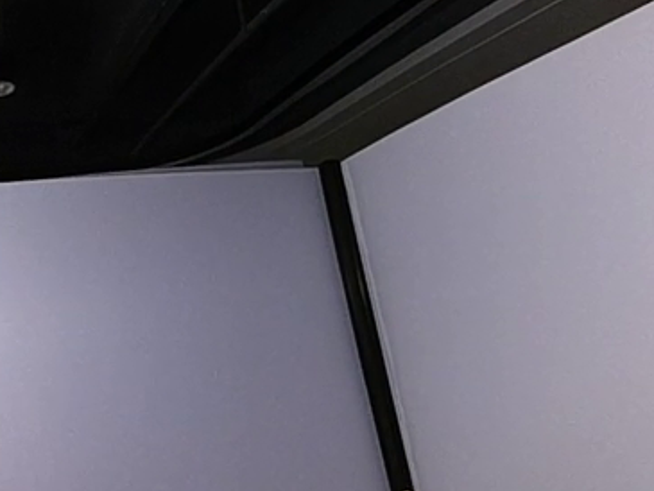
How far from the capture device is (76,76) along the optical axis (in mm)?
3442

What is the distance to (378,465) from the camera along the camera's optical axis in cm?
101.1

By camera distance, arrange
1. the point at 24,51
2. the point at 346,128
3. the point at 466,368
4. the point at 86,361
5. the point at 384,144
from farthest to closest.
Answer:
1. the point at 346,128
2. the point at 24,51
3. the point at 384,144
4. the point at 466,368
5. the point at 86,361

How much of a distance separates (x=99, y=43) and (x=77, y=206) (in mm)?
2921

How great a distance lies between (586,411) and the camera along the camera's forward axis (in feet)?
2.364

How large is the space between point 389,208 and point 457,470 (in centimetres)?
43.7

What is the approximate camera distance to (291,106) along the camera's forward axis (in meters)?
3.760

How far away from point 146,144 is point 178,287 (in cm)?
312.4

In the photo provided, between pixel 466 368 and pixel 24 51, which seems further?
pixel 24 51

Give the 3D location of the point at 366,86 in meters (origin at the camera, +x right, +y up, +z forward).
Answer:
(0.214, 0.888, 3.365)

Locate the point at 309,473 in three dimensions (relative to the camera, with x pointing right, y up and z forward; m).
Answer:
(-0.033, -0.362, 0.932)

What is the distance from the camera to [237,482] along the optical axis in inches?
33.88

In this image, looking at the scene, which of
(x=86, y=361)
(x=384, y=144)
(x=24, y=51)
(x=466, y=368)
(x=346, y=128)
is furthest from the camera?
(x=346, y=128)

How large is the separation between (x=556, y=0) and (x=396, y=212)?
2.050m

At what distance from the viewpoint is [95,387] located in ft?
2.555

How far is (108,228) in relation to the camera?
837 millimetres

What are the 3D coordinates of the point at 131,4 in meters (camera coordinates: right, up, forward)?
(-1.106, 1.325, 3.131)

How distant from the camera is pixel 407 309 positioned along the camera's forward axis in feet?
3.226

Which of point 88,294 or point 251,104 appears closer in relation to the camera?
point 88,294

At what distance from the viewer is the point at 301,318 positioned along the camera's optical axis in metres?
0.994

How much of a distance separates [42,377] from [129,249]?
22.0 centimetres

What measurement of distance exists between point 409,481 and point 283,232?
18.85 inches

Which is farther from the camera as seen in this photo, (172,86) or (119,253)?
(172,86)
